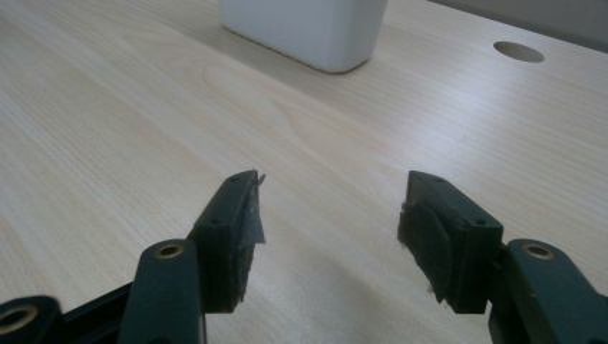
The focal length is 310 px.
Is the point at column 108, row 27 farther from the camera than the point at column 230, row 261, or is it the other way around?
1: the point at column 230, row 261
2: the point at column 108, row 27
2
Can you tell if the point at column 247, row 145 is closer to the camera than the point at column 342, row 29?
1: Yes
2: No
1
The point at column 78, row 287 vs the point at column 274, row 69, which is nearer the lens?
1: the point at column 274, row 69
2: the point at column 78, row 287
2
Depth estimate for the point at column 138, row 62, please.
1: 43 centimeters
2: 13 centimeters
3: 23 centimeters
3
how far is the point at column 78, row 287 from the point at column 247, row 145 in real life
1: 6 centimeters
2: 31 centimeters
3: 18 centimeters
4: 10 centimeters
4
